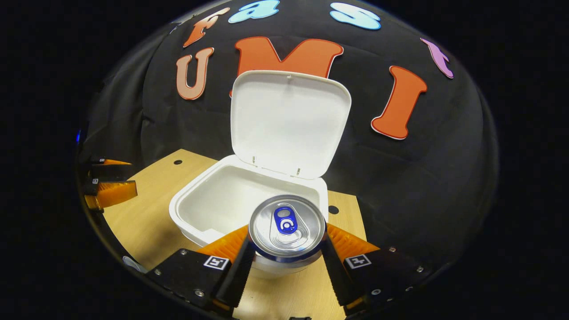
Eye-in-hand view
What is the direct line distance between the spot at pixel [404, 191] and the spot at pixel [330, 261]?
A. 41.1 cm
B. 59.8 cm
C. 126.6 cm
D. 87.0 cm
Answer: B
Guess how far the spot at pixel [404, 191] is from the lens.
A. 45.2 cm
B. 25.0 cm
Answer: A
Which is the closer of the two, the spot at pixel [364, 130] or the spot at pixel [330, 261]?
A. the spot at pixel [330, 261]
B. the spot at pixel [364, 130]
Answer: A
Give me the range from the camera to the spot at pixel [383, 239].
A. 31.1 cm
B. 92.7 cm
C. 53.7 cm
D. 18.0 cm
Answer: C
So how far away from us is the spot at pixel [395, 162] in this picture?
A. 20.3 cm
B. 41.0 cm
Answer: B
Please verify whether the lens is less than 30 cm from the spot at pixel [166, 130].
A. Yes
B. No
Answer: B
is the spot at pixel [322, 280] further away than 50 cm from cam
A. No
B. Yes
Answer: A
